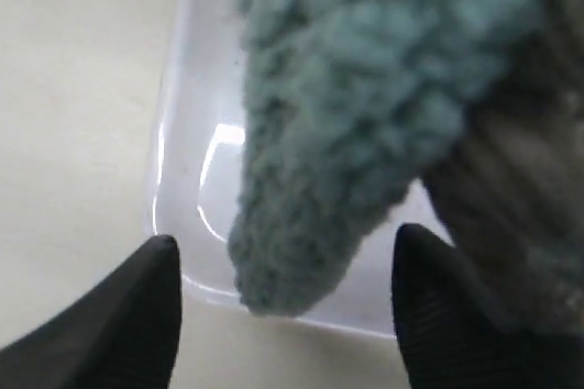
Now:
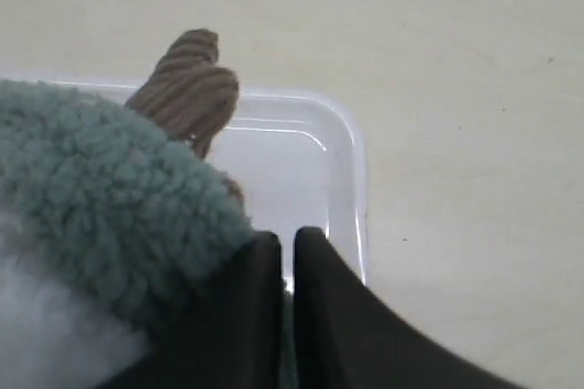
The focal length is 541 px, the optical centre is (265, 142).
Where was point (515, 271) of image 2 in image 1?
out of view
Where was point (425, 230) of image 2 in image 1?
out of view
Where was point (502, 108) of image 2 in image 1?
out of view
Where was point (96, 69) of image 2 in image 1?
out of view
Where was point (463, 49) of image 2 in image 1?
out of view
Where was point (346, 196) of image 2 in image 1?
out of view
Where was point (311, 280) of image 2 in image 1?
on the gripper
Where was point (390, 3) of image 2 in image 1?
out of view
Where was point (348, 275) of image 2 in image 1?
on the gripper
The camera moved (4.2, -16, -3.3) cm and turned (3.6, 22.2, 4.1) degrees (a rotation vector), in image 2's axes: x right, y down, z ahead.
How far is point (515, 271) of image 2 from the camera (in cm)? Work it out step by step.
Match in image 1: out of view, so can't triangulate
Depth ~ 27.9 cm
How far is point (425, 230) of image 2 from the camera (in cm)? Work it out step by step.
Match in image 1: out of view, so can't triangulate
Depth ~ 27.5 cm
